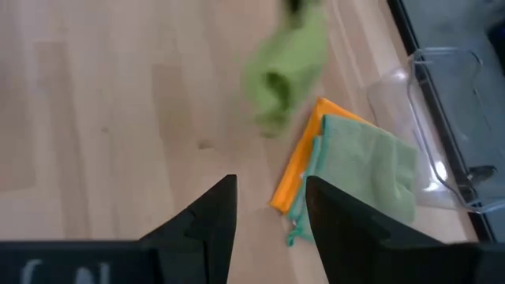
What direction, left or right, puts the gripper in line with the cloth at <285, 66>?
right
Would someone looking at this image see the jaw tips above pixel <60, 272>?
yes
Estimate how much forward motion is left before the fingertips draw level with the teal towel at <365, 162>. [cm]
24.0 cm
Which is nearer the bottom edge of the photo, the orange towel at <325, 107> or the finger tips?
the finger tips
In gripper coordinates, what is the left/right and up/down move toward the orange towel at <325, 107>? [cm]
10.4 cm to the right / 3.8 cm down
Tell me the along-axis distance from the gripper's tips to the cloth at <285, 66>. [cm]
10.7 cm
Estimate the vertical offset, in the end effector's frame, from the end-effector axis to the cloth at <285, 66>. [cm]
4.0 cm up
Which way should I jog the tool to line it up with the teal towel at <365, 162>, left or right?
right
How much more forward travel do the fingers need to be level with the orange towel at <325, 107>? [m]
0.300 m
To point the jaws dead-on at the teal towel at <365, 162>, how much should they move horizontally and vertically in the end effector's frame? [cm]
15.4 cm to the right / 10.6 cm down
